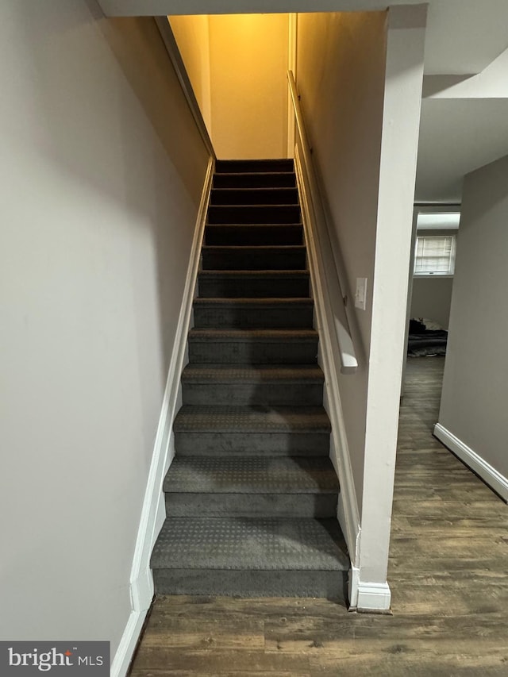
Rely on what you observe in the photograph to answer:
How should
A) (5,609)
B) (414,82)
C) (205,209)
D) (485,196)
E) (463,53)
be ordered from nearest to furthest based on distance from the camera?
(5,609)
(414,82)
(463,53)
(485,196)
(205,209)

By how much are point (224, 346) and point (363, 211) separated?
1.17m

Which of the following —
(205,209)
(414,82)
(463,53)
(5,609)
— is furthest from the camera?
(205,209)

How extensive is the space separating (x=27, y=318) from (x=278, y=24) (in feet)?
16.1

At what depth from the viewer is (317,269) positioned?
2.11 m

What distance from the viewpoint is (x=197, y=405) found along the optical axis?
194 cm

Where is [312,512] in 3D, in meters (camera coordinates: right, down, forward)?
(0.27, 0.81, 1.55)

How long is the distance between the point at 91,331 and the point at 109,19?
1.03 metres

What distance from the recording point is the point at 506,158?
2.01 m

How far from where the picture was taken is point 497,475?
82.0 inches

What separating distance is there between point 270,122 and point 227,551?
4507mm

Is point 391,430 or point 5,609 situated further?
point 391,430

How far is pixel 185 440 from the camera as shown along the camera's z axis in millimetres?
1742

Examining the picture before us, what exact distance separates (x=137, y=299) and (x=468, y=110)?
5.40 ft

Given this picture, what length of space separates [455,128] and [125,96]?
5.05 feet

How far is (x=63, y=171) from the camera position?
82cm

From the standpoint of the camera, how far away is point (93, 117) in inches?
38.1

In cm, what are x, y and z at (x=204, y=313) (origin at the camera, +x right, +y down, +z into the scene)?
(-34, -17, 223)

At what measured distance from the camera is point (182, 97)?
2.12 metres

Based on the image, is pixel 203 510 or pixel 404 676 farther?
pixel 203 510

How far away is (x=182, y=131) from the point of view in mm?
2127

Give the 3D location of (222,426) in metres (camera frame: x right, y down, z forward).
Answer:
(-0.16, 0.46, 1.73)

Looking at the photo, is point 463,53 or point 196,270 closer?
point 463,53
